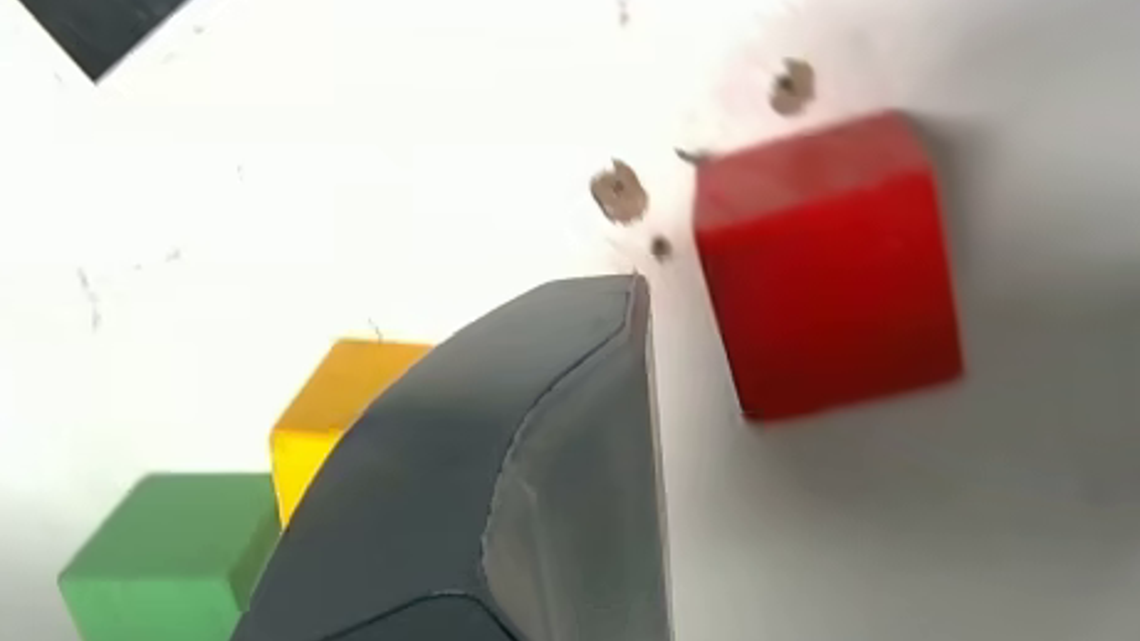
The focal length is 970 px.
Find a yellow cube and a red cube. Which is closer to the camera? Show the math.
Yellow cube: pixel (357, 372), depth ≈ 20.4 cm
Red cube: pixel (819, 226), depth ≈ 15.4 cm
Comparison: 15.4 < 20.4
Closer to the camera: red cube
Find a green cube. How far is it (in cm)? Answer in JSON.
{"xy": [159, 585], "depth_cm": 20.6}
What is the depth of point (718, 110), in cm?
18.7
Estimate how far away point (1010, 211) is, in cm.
19.3
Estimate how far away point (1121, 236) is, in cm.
19.4
